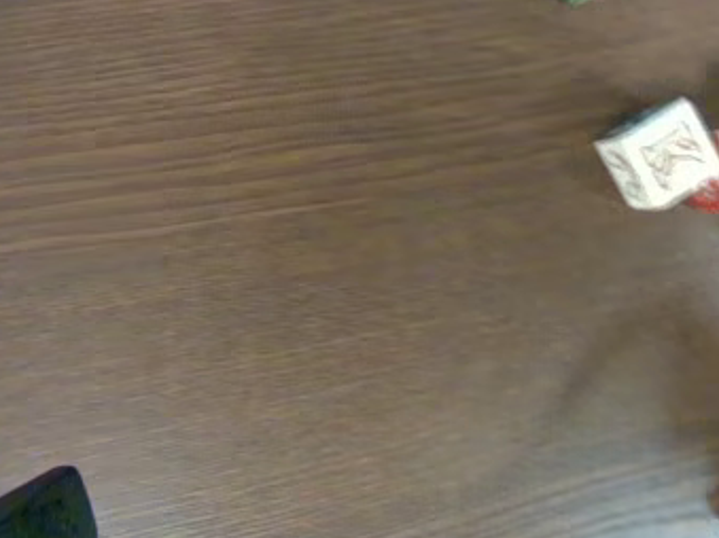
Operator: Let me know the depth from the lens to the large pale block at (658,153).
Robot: About 252 mm from the camera.
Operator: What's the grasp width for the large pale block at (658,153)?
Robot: Just about 38 mm.
